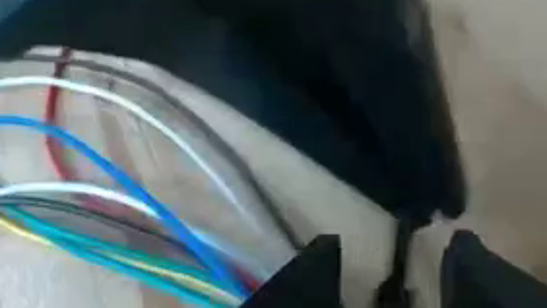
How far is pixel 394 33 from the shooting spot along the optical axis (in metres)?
0.100

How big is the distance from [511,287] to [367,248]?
2.51 inches

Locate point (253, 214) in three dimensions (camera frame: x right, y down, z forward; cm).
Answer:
(-0.5, 1.6, 16.4)

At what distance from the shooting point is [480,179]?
0.467 ft

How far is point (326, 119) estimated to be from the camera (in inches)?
4.25

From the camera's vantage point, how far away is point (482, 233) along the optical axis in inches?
5.30

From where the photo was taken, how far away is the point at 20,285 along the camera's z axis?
0.191 metres

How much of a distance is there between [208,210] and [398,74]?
0.084 meters

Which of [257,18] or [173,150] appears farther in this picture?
[173,150]

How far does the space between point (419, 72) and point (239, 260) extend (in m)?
0.075

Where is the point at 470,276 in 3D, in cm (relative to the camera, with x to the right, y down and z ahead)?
(2.7, 1.7, 8.5)

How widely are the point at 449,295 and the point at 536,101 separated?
0.237 ft

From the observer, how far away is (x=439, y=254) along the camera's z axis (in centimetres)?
13.3

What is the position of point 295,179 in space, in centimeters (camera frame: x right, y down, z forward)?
(0.6, 0.7, 16.4)

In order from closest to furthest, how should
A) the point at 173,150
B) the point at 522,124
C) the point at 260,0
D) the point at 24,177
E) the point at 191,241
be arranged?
1. the point at 260,0
2. the point at 522,124
3. the point at 191,241
4. the point at 173,150
5. the point at 24,177

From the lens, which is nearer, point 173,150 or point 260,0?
point 260,0

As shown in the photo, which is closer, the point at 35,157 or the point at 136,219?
the point at 136,219

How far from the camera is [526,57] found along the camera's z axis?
154mm

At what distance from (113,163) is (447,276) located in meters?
0.132

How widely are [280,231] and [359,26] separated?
0.232 feet

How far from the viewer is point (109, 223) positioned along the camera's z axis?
0.618 feet

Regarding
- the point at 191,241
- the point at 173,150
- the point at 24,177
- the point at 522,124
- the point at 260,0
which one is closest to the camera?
the point at 260,0

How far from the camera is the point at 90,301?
0.175 metres
